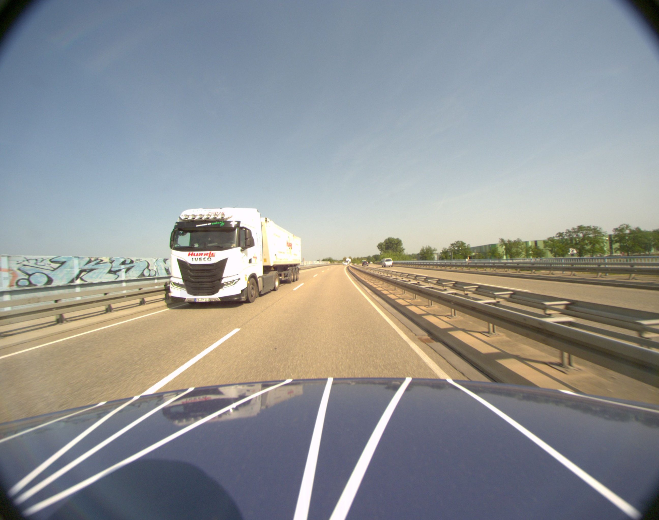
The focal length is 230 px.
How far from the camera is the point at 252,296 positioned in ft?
30.4

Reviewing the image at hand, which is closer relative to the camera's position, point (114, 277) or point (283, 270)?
point (114, 277)

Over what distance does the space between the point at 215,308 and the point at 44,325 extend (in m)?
4.53

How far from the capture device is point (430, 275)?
74.2ft

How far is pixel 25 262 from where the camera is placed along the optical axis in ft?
25.5

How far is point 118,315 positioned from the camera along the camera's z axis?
7707 mm

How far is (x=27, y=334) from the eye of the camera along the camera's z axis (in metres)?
5.99

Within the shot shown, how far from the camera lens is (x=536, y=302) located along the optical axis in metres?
8.74

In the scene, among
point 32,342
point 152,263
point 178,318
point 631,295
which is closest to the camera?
point 32,342

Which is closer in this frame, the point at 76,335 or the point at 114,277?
the point at 76,335

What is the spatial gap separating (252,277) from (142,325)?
367 centimetres

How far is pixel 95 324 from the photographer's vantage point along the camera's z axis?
6604 millimetres

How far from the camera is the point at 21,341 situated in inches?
208

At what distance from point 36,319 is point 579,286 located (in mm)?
20888

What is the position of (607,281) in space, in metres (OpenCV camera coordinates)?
(13.63, 0.94, 11.40)

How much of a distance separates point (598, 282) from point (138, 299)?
20.7m

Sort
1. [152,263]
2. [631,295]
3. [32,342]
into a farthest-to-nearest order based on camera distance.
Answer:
[152,263] → [631,295] → [32,342]

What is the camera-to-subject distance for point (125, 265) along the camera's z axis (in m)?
11.4

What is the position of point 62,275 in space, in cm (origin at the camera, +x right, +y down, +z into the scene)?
(-1018, 49, 879)

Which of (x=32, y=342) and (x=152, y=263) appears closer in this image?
(x=32, y=342)

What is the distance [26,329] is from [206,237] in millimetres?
5596

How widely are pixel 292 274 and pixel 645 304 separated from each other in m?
16.7

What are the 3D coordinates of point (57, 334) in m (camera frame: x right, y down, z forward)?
(-6.78, 1.79, 5.74)
